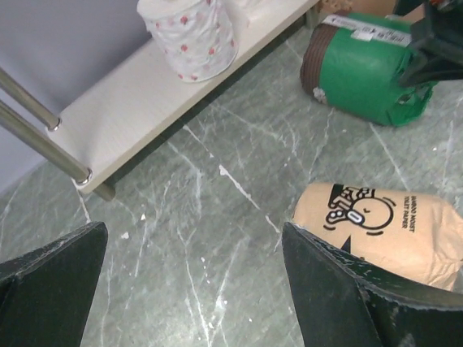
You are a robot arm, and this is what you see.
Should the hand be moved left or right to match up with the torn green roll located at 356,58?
Right
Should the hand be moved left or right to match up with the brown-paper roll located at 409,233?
Right
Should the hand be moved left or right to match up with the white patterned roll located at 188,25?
Left
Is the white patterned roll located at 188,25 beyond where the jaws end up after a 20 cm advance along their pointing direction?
Yes
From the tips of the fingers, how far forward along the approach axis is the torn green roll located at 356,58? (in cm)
~27.2 cm
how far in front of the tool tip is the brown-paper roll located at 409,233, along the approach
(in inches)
~2.4 in
